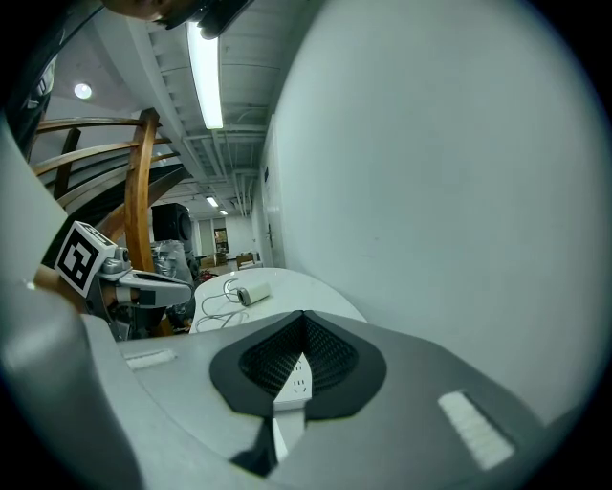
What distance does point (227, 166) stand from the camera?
2299 millimetres

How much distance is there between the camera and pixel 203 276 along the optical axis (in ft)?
6.711

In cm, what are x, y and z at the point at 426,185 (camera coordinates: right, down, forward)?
(22.2, -10.4, 20.9)

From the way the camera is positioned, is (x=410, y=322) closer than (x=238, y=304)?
Yes

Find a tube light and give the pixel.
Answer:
[206,68]

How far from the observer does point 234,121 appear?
1.375 metres

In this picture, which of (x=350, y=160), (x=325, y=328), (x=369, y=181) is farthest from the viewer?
(x=350, y=160)

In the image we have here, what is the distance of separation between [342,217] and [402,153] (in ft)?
0.841

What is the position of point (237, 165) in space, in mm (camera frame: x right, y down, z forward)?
(-1213, -1380, 2282)

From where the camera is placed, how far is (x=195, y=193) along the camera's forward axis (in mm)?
3155

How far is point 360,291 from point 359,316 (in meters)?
0.081

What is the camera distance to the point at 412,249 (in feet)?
0.843

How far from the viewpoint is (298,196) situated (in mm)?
780

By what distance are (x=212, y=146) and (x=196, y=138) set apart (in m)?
0.280

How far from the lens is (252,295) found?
48.7 cm

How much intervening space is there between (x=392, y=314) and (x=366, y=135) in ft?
1.508

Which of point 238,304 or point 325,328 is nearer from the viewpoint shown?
point 325,328

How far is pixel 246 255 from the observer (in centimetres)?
435.2
